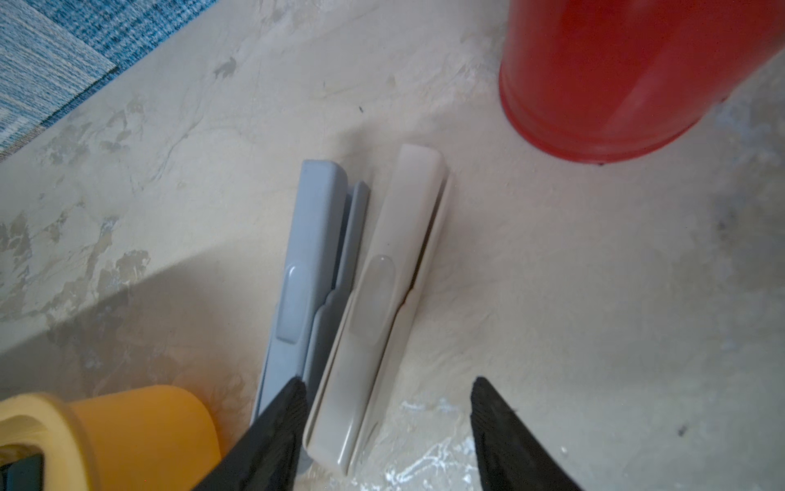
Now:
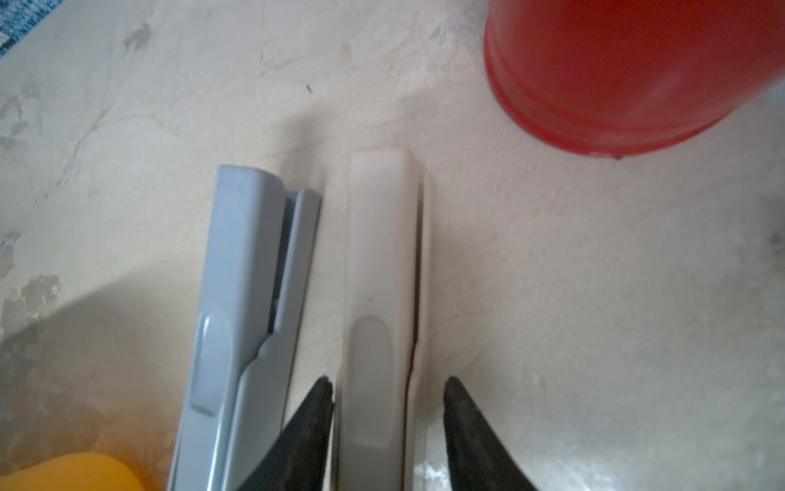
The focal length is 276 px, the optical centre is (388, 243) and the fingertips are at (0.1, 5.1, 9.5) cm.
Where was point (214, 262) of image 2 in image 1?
[297, 230]
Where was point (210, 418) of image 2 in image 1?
[292, 346]
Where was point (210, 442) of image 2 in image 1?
[289, 365]
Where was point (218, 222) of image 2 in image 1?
[301, 201]
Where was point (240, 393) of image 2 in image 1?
[314, 329]
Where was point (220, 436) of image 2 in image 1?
[299, 360]
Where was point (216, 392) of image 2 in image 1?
[296, 327]
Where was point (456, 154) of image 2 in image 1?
[476, 160]
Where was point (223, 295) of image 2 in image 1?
[305, 254]
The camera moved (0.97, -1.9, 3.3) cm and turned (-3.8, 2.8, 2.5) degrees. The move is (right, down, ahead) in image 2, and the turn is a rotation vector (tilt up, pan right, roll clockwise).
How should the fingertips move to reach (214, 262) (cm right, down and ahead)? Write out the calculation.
In image 1: (297, 230)
Lens distortion: small
With the camera's turn undone = (297, 230) rotated by (3.8, -2.8, -2.5) degrees = (280, 216)
Parallax in x = 280 − 214 = 66 px
Pixels from centre = 280 − 388 = -108 px
Depth = (focal length × move right − pixels from centre × move ahead) / parallax = (276 × 0.97 − (-108) × 3.3) / 66 = (267.72 − (-356.4)) / 66 = 624.12 / 66 = 9.5 cm
Right of the camera = (x − centre x) × depth / focal length = (214 − 388) × 9.5 / 276 = -6.0 cm
Down from the camera = (y − centre y) × depth / focal length = (262 − 243) × 9.5 / 276 = 0.7 cm
Offset = (right, down, depth) − fingertips = (-6.0, 0.7, 9.5) − (0.1, 5.1, 9.5) = (-6.1, -4.4, 0.0) cm
If I closed now, would that point be between the fingertips? no
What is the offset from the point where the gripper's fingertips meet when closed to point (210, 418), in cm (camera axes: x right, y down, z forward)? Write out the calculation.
In image 1: (292, 346)
Lens distortion: small
With the camera's turn undone = (292, 346) rotated by (3.8, -2.8, -2.5) degrees = (283, 332)
Parallax in y = 332 − 418 = -86 px
Pixels from centre = 332 − 243 = 89 px
Depth = (focal length × move down − pixels from centre × move ahead) / parallax = (276 × (-1.9) − 89 × 3.3) / (-86) = (-524.4 − 293.7) / (-86) = -818.1 / (-86) = 9.5 cm
Right of the camera ≈ -6.1 cm
Down from the camera ≈ 5.6 cm
Offset = (right, down, depth) − fingertips = (-6.1, 5.6, 9.5) − (0.1, 5.1, 9.5) = (-6.2, 0.5, 0.0) cm
If I closed now, would that point be between the fingertips? no
